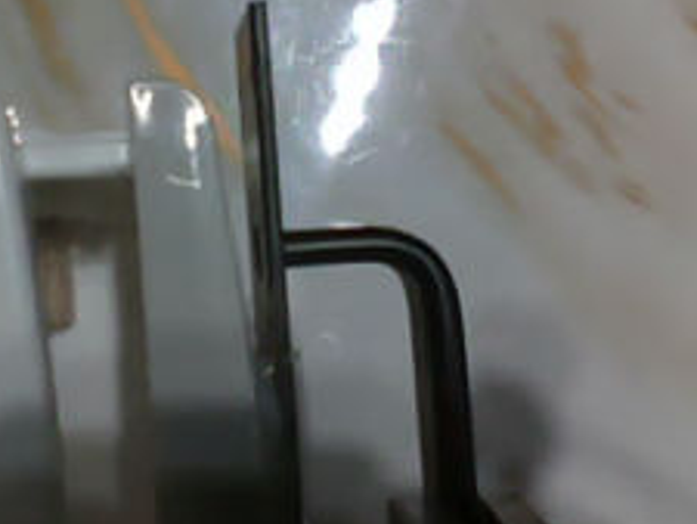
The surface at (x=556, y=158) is 0.0 cm above the work surface.
